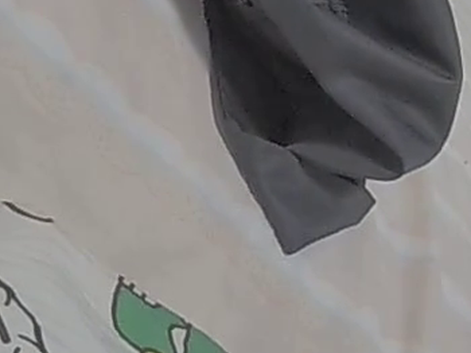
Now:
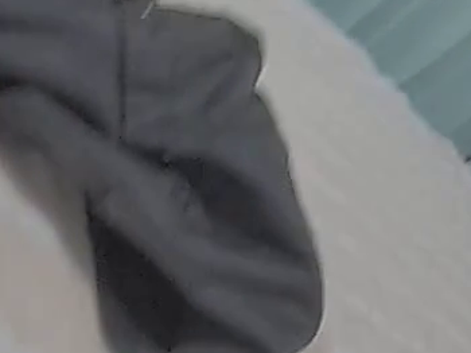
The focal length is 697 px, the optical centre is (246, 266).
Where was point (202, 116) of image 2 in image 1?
out of view
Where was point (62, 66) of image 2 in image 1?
out of view
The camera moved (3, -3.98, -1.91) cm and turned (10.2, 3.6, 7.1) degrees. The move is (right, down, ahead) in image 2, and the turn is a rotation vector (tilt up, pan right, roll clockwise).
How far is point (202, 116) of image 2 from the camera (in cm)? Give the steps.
Same point in image 1: out of view, so can't triangulate
Depth: about 31.8 cm
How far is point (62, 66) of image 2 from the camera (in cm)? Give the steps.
Same point in image 1: out of view, so can't triangulate
Depth: about 30.2 cm
